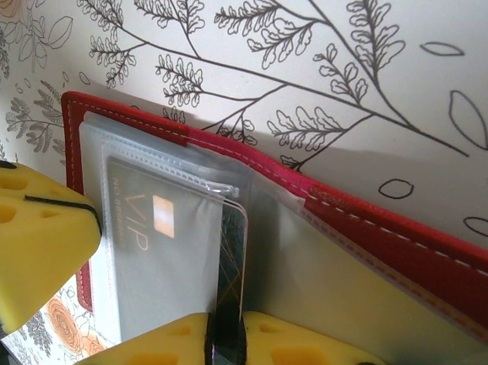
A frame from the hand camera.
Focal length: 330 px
### Determine the lateral and vertical displacement of the end effector required to align it with the stitched red card holder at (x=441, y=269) in the end effector's frame. Use mm.
right 39 millimeters, up 35 millimeters

